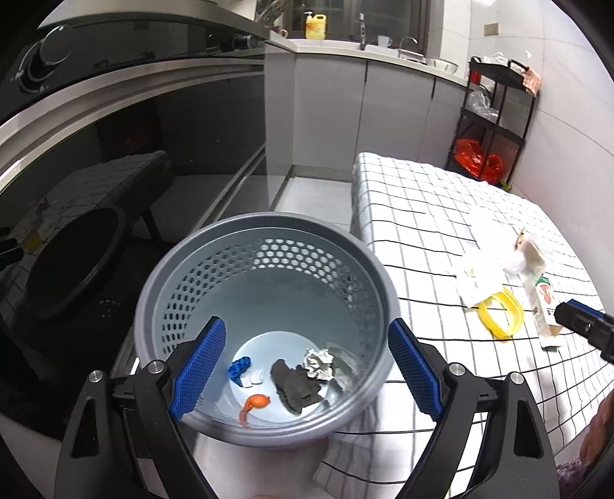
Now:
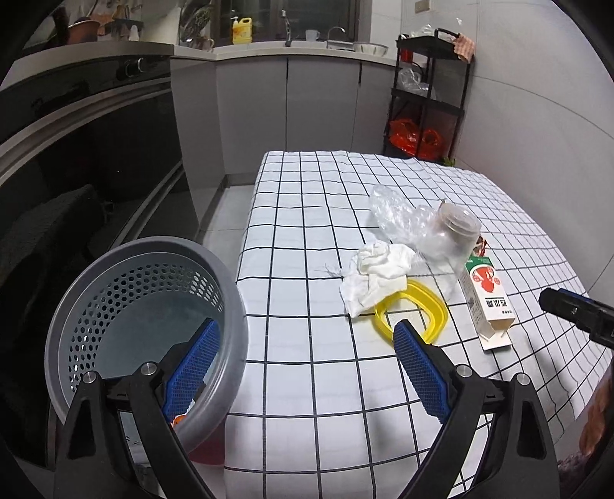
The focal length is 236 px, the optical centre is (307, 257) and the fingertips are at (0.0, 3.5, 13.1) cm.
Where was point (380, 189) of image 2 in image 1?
[466, 207]
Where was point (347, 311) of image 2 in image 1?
[464, 303]
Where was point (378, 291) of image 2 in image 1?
[483, 291]
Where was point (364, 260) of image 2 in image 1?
[471, 265]
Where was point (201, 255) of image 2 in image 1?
[349, 239]
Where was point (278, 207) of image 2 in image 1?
[393, 208]
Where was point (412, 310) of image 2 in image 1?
[500, 309]
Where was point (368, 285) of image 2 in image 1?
[475, 285]
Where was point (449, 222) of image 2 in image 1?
[532, 247]
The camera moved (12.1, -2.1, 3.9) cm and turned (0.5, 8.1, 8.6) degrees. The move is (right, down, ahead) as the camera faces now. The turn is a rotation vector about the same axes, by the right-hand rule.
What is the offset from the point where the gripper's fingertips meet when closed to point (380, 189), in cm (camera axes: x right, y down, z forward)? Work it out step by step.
Match in image 1: (466, 207)
Lens distortion: too large to triangulate
Depth by eye ≈ 31.8 cm
Right of the camera ≈ 10.5 cm
Down from the camera ≈ -9.8 cm
Offset = (right, down, depth) - fingertips = (10.5, -9.8, 31.8) - (0.0, 3.5, 13.1) = (10.5, -13.3, 18.7) cm
Between the fingers? no
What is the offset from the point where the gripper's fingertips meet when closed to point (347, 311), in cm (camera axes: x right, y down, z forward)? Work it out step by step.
Match in image 1: (464, 303)
Lens distortion: too large to triangulate
Depth by eye ≈ 21.6 cm
Right of the camera ≈ 3.8 cm
Down from the camera ≈ 5.2 cm
Offset = (right, down, depth) - fingertips = (3.8, 5.2, 21.6) - (0.0, 3.5, 13.1) = (3.8, 1.7, 8.5) cm
Between the fingers? no
